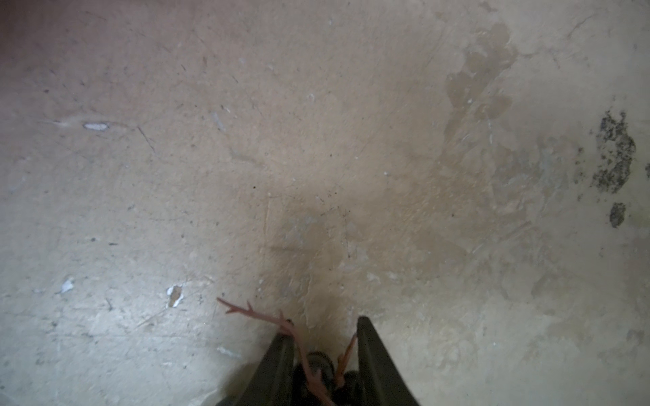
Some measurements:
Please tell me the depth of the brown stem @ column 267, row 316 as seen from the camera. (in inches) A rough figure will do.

4 inches.

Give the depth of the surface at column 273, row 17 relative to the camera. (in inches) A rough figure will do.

4 inches.

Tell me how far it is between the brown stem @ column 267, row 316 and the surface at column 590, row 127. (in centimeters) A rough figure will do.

24 centimeters.

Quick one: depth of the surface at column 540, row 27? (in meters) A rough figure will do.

0.14 meters.

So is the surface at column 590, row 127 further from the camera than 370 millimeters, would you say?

No.

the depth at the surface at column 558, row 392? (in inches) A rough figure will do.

7 inches.

